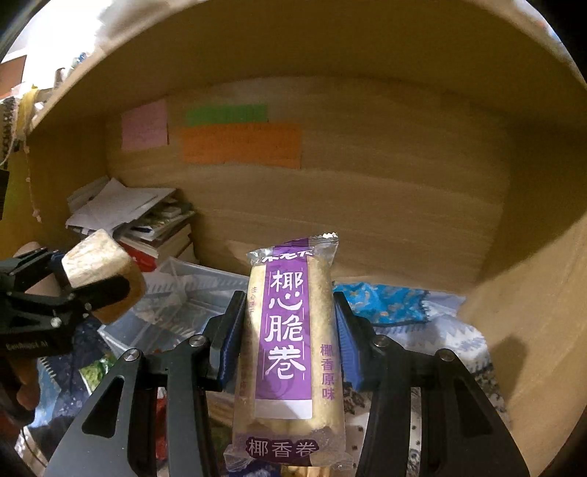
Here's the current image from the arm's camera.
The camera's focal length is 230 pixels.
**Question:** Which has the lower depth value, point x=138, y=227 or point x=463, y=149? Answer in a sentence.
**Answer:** The nearer one is point x=463, y=149.

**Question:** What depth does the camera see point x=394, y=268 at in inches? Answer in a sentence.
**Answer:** Point x=394, y=268 sits about 12.8 in away.

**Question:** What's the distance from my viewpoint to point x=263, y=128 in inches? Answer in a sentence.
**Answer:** Its depth is about 11.0 in.

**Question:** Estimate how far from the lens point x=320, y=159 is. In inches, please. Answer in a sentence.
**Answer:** It's about 11.1 in away.

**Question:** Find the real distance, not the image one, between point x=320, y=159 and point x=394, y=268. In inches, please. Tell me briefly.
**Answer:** Somewhere around 7.8 in.

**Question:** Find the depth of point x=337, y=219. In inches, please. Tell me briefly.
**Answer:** Looks like 12.5 in.

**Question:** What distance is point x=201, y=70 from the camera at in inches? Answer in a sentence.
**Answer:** I'd estimate 9.2 in.

